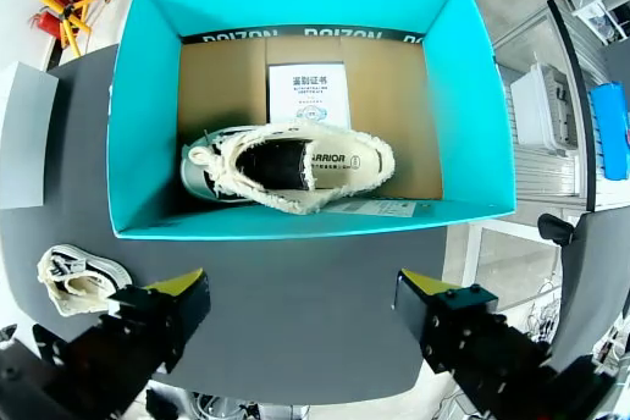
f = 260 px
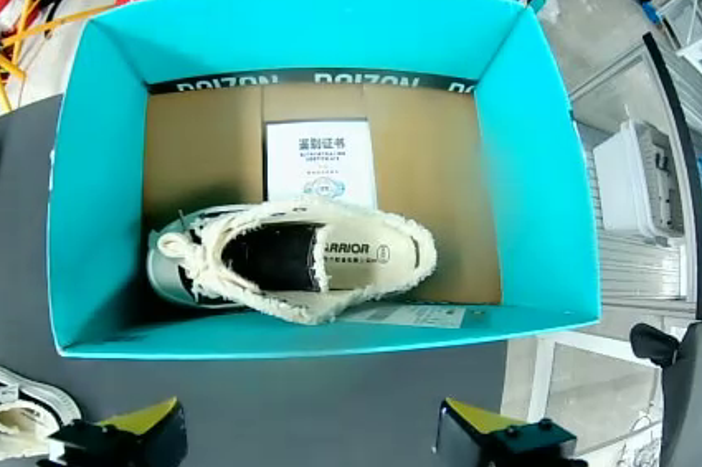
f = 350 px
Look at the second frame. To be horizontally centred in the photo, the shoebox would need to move right.
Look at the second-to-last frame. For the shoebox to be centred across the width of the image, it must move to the right.
